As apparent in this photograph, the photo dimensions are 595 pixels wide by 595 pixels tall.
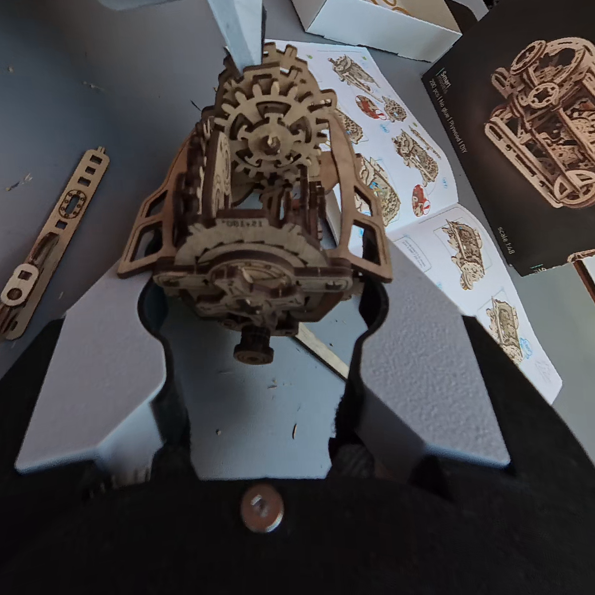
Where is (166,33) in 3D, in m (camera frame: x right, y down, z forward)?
(-0.074, -0.149, 0.180)

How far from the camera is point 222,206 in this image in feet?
0.342

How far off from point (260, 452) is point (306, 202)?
10.2cm

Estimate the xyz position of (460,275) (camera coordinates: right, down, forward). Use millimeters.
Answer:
(107, -17, 248)

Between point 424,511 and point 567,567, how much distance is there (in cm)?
1.9

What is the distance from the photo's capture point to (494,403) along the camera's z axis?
75 millimetres

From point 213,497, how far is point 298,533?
13mm

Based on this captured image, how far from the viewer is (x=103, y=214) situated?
0.138m

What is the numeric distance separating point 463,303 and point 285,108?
18.2cm

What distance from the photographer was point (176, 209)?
3.98 inches

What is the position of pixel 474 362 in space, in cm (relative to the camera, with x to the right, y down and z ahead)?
(3.8, 1.3, 8.3)

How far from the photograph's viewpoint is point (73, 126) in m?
0.140

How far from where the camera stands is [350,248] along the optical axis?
205mm

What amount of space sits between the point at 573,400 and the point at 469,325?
10.38 inches

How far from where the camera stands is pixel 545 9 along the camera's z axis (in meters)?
0.242

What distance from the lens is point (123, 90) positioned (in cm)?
15.7

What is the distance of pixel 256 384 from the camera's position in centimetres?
15.7
